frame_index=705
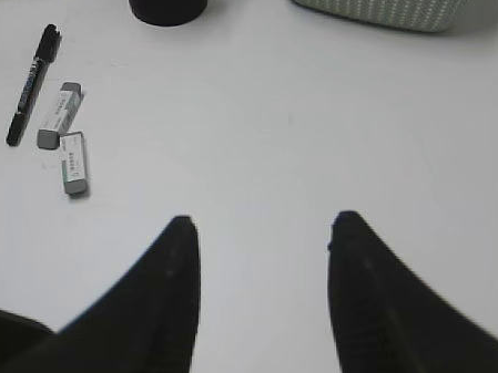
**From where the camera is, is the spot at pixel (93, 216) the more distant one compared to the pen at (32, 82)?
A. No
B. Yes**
A.

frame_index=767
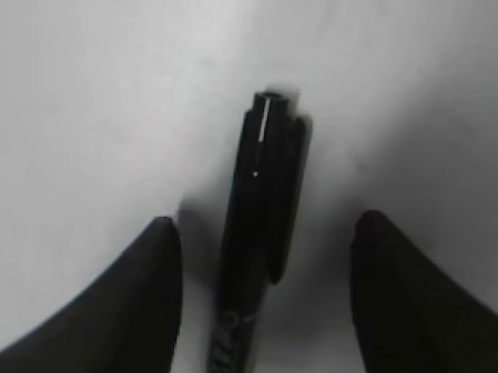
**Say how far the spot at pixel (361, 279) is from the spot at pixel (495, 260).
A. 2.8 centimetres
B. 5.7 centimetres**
A.

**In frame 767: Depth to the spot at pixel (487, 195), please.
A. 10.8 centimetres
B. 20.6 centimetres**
A.

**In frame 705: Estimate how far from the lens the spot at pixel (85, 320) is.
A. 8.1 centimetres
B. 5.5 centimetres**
A.

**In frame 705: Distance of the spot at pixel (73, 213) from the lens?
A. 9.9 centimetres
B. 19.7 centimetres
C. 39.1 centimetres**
C.

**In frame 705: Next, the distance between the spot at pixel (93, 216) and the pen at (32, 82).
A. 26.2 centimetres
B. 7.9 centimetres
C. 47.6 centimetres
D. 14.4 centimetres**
D.

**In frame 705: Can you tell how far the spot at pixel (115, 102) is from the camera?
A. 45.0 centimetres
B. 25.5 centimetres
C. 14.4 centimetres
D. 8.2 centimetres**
A.

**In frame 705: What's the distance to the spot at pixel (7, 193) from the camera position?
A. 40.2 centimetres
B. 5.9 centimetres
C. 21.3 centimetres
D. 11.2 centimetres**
A.

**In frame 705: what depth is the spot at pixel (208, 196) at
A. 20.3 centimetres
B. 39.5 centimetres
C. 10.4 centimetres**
B.

